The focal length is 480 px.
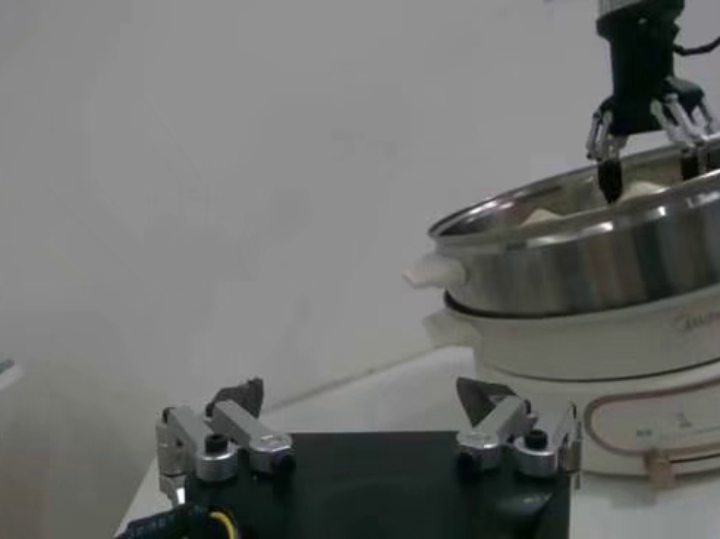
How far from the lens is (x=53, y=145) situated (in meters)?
0.65

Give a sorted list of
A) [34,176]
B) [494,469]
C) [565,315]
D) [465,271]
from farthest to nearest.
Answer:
[34,176]
[465,271]
[565,315]
[494,469]

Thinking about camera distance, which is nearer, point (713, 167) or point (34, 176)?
point (713, 167)

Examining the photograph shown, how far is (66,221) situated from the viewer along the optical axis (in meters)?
0.67

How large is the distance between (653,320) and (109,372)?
69.4 centimetres

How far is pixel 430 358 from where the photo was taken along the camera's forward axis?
29.26 inches

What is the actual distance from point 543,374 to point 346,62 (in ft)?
1.71

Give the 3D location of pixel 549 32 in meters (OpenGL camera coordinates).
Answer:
(0.287, 0.360, -0.746)

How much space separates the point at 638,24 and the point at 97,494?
0.91 meters

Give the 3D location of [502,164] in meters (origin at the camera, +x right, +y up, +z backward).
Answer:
(0.220, 0.163, -0.762)

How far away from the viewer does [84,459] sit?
71.3cm

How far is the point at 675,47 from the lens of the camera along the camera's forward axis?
456 mm

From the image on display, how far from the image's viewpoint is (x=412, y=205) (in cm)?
74.6

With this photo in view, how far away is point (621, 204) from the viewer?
0.33 metres

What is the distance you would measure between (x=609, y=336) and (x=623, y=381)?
0.128 feet

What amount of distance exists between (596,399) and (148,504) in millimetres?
523

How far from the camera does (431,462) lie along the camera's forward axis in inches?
6.24

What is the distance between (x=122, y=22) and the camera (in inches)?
25.40

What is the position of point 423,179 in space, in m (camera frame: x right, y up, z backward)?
(0.095, 0.137, -0.744)

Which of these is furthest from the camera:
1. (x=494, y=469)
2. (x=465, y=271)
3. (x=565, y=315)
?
(x=465, y=271)

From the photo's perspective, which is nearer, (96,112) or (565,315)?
(565,315)

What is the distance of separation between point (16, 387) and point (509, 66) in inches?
34.78

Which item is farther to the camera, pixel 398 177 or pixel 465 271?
pixel 398 177
